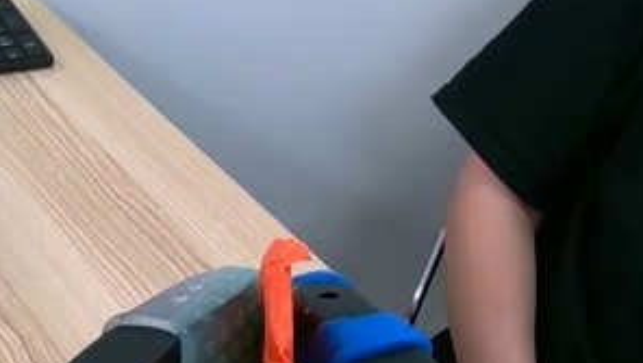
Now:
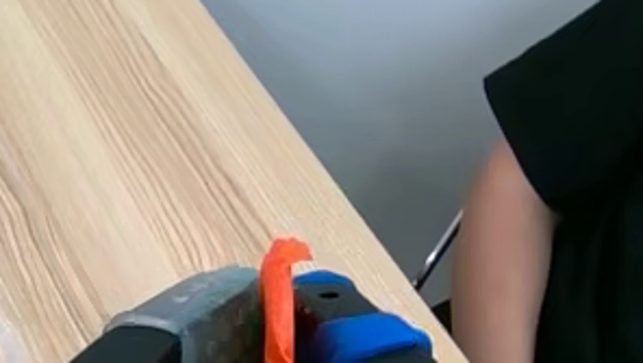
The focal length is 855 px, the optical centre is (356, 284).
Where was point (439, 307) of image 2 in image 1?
[437, 338]
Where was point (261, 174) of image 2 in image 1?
[237, 255]
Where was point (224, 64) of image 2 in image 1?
[183, 157]
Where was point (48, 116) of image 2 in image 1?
[28, 243]
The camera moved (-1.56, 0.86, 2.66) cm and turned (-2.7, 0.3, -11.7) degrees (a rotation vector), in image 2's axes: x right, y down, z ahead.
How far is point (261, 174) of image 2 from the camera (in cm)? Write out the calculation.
Match in image 1: (237, 255)
Lens distortion: small
Without the rotation = (237, 255) rotated by (2.7, -0.3, 11.7) degrees = (245, 191)
Parallax in y = 191 − 174 = 17 px
Pixels from centre = 191 − 284 = -93 px
Depth = (focal length × move down − pixels from centre × move ahead) ÷ parallax = (855 × 0.86 − (-93) × 2.66) ÷ 17 = (735.3 − (-247.38)) ÷ 17 = 982.68 ÷ 17 = 57.8 cm
